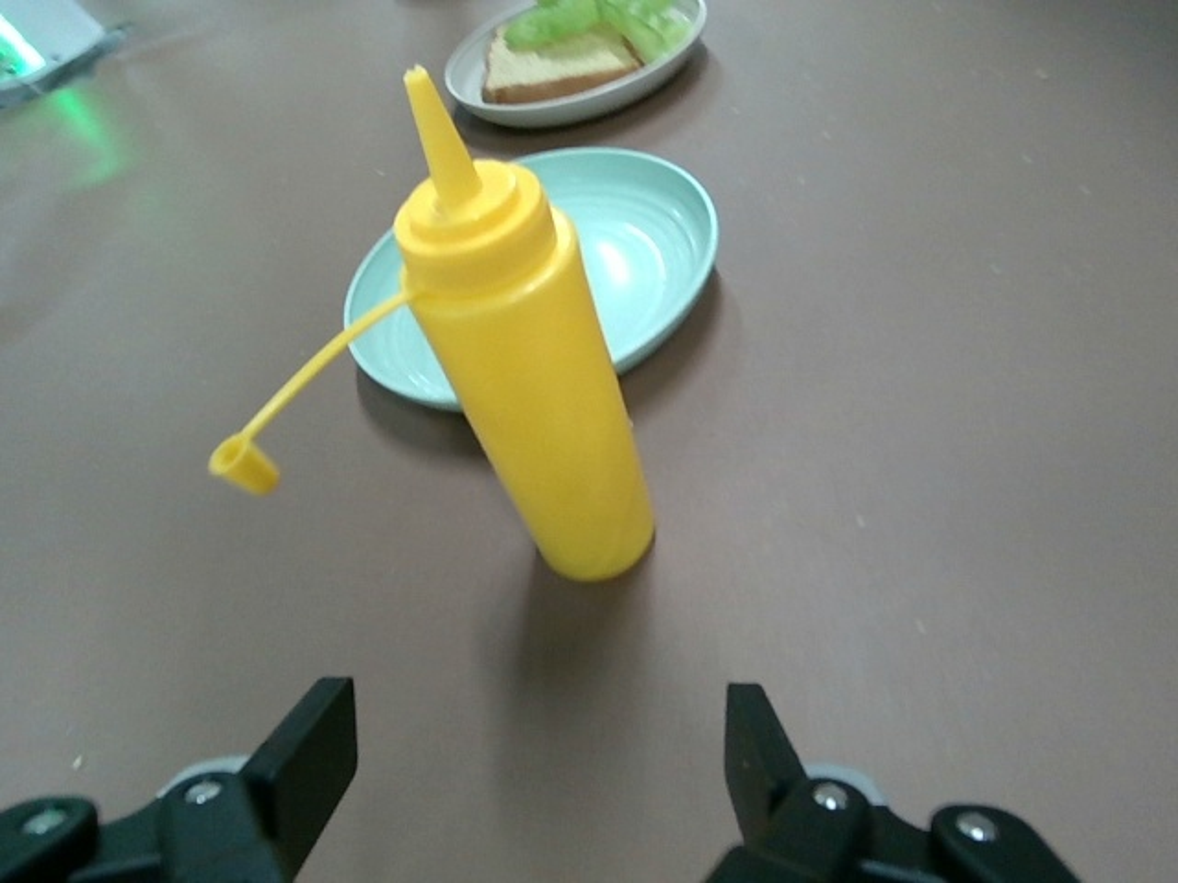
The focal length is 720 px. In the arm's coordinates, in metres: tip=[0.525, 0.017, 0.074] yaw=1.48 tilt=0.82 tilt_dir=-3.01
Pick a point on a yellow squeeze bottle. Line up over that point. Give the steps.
Yellow squeeze bottle: pixel (492, 276)
Where the gripper would land: (617, 783)
Gap right in the image ≈ 0.004 m
Gap up in the image ≈ 0.075 m
Image right, in the arm's axes = (cos(yaw), sin(yaw)) = (cos(1.48), sin(1.48)) = (0.091, 0.996)
Image up, in the arm's axes = (-sin(yaw), cos(yaw)) = (-0.996, 0.091)
Move = gap right × image right + gap up × image up = 0.004 × (0.091, 0.996) + 0.075 × (-0.996, 0.091) = (-0.074, 0.011) m
Target = tip + move = (0.525, 0.017) + (-0.074, 0.011) = (0.451, 0.028) m
Distance to move = √((-0.074)² + 0.011²) = 0.075 m
Lined up already (within 0.02 m)? 0.075 ≥ 0.02, so no
